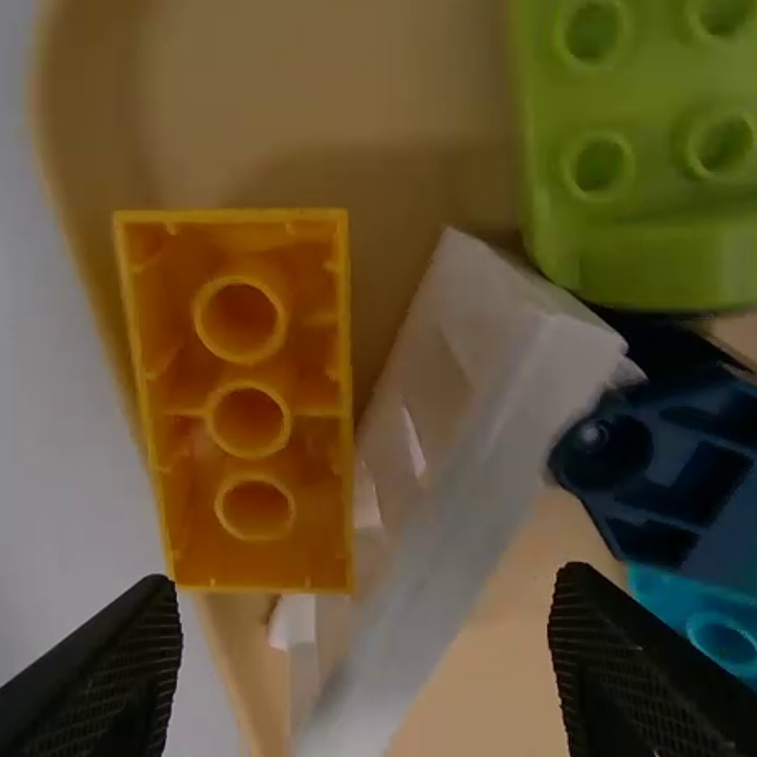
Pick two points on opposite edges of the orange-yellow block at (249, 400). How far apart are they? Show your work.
Actual span ≈ 3.3 cm
Endpoints: (139, 403), (350, 398)
Apparent span = √((350 - 139)² + (403 - 398)²) = 211 px
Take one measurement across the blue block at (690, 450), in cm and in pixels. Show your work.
Actual span ≈ 3.4 cm
Endpoints: (610, 549), (752, 375)
Apparent span = √((752 - 610)² + (549 - 375)²) = 225 px
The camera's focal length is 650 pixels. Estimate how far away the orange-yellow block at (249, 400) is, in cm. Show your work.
Depth = focal length · actual span / apparent span = 650 · 3.3 / 211 = 10.2 cm
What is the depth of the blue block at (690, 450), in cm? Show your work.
Depth = focal length · actual span / apparent span = 650 · 3.4 / 225 = 9.8 cm
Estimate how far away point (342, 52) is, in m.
0.11
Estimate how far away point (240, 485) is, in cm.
11.2
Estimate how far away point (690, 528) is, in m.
0.10
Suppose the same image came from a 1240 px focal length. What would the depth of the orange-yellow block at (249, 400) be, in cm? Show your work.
Depth = focal length · actual span / apparent span = 1240 · 3.3 / 211 = 19.4 cm
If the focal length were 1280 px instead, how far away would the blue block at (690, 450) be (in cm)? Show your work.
Depth = focal length · actual span / apparent span = 1280 · 3.4 / 225 = 19.3 cm
